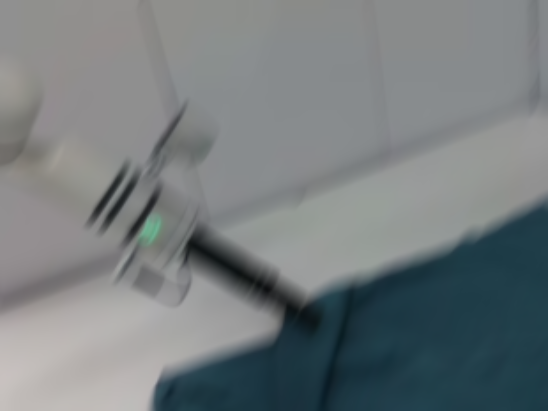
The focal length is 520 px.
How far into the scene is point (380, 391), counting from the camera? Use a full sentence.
Point (380, 391) is at a depth of 42.9 cm.

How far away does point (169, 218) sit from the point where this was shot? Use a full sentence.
The distance between the lens and point (169, 218) is 47.5 cm.

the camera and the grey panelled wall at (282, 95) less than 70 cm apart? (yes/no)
No.

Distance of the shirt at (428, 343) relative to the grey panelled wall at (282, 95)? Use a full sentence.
The direct distance between the grey panelled wall at (282, 95) and the shirt at (428, 343) works out to 50.1 cm.

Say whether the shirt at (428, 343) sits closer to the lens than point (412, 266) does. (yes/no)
Yes.

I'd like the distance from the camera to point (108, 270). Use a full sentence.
From the viewpoint of this photo, point (108, 270) is 78.2 cm away.

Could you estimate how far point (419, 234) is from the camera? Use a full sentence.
Point (419, 234) sits 68.8 cm from the camera.

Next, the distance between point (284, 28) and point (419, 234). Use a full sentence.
The distance separating point (284, 28) and point (419, 234) is roughly 38.5 cm.

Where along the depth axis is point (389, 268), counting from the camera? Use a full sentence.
In this image, the depth of point (389, 268) is roughly 59.3 cm.

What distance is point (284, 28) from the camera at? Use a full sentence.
In camera coordinates, point (284, 28) has a depth of 81.9 cm.

